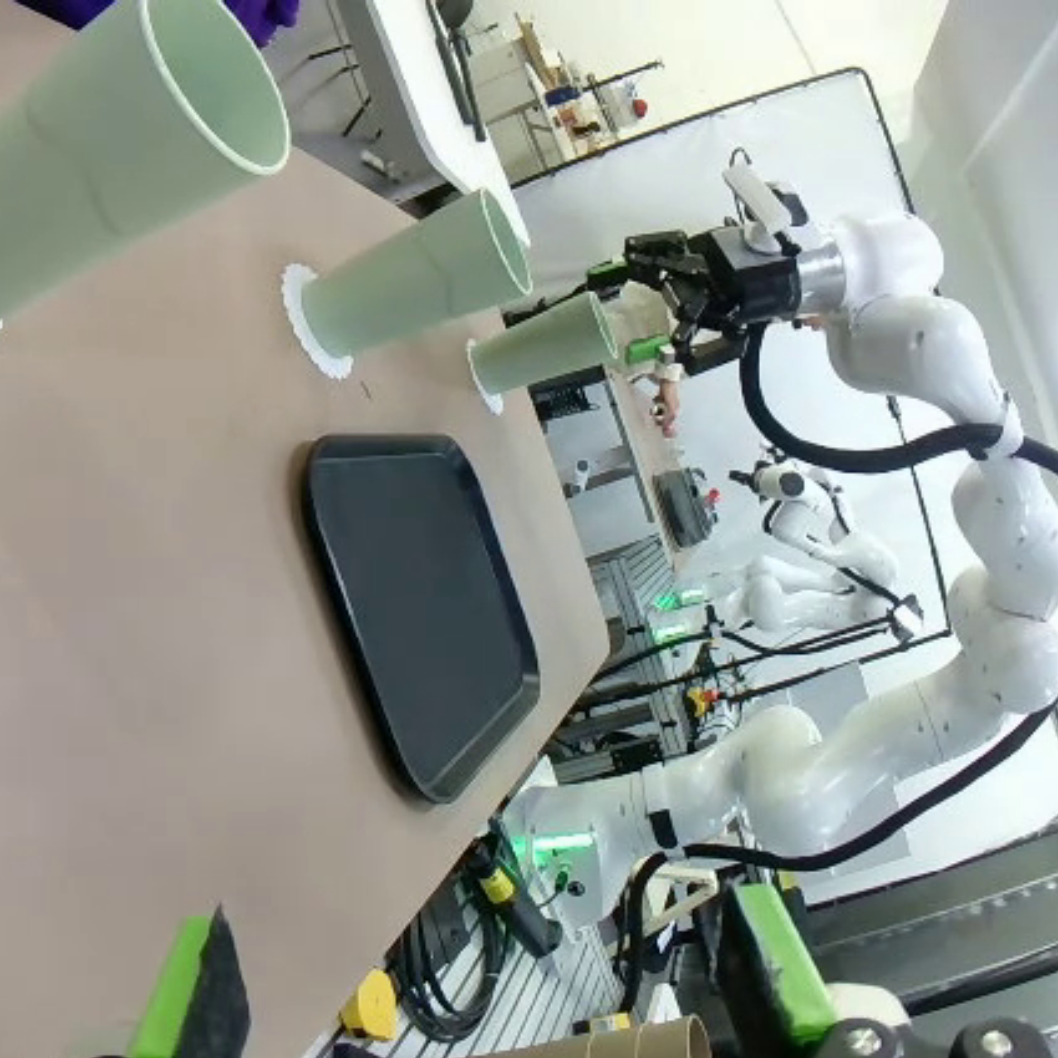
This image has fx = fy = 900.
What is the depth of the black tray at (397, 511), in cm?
72.1
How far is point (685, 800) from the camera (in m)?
1.007
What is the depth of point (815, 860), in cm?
99.3
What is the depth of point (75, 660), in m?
0.341
